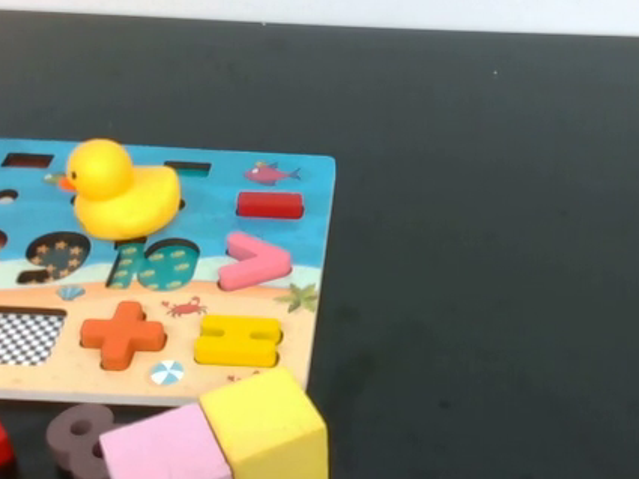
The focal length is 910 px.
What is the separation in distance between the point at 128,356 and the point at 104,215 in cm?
5.7

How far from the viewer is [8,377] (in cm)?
26.4

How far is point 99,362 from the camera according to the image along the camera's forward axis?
10.63 inches

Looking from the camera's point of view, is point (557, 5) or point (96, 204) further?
point (557, 5)

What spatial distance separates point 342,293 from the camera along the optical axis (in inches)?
12.00

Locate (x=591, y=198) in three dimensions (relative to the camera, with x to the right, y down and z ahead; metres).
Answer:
(0.104, -0.016, 0.347)

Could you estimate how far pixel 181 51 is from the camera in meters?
0.434

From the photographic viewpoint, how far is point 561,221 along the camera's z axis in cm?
33.7

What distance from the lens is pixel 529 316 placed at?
29.8 centimetres

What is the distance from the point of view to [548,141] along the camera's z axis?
37.8 centimetres

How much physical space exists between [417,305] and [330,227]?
0.160 ft

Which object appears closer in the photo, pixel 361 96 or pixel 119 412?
pixel 119 412

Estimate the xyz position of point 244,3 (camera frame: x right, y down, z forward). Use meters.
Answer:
(-0.038, -0.121, 0.477)

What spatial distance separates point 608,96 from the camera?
15.94 inches

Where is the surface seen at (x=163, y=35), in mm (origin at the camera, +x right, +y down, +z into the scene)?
(-75, -98, 448)

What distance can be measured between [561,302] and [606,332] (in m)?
0.018

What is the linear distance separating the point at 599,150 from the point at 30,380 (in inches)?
9.36

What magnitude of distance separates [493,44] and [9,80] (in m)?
0.224

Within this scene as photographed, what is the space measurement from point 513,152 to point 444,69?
71 millimetres

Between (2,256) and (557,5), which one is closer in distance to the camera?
(2,256)

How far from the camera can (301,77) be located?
416 millimetres
